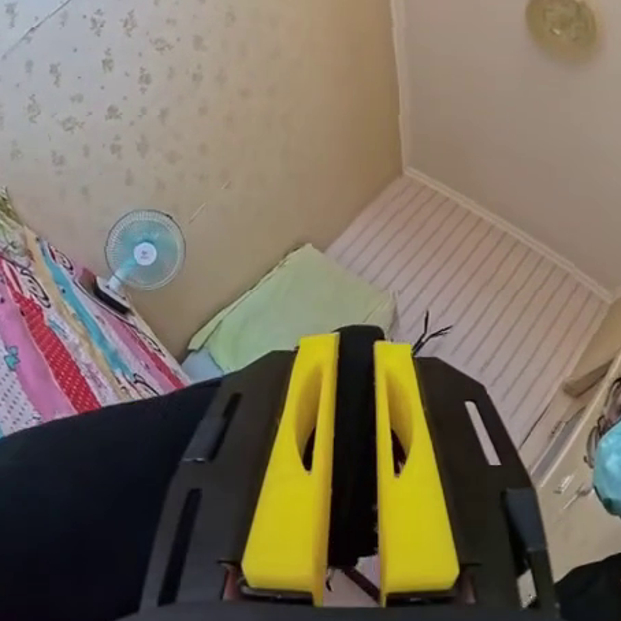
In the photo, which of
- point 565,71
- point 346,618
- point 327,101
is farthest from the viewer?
point 327,101

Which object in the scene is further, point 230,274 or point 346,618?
point 230,274

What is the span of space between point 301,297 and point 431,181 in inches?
63.41

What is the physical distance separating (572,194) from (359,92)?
1657mm

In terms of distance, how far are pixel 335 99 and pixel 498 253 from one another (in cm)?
175.9

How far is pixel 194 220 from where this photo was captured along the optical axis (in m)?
2.301

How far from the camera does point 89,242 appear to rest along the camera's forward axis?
187.9cm

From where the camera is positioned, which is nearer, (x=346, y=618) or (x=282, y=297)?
(x=346, y=618)

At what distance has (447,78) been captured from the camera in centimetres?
231.6

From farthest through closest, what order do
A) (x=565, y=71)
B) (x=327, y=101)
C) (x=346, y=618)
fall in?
1. (x=327, y=101)
2. (x=565, y=71)
3. (x=346, y=618)

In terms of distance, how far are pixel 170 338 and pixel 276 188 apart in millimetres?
1270

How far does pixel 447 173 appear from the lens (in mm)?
3045

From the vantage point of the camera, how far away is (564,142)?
78.06 inches

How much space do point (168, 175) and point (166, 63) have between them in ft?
1.974

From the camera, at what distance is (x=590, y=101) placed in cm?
164.4

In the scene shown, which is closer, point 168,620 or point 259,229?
point 168,620

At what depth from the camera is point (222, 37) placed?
1.731 meters

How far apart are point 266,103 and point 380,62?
982mm

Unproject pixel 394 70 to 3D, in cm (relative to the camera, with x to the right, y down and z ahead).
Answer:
(58.0, -183.1, 258.6)

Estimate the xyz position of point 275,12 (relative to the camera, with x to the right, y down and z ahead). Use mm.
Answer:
(-240, -1642, 1799)

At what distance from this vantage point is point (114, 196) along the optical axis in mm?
1856

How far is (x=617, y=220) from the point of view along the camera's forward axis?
6.675ft

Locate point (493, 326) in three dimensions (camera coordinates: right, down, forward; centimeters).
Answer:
(138.8, 10.2, 272.7)
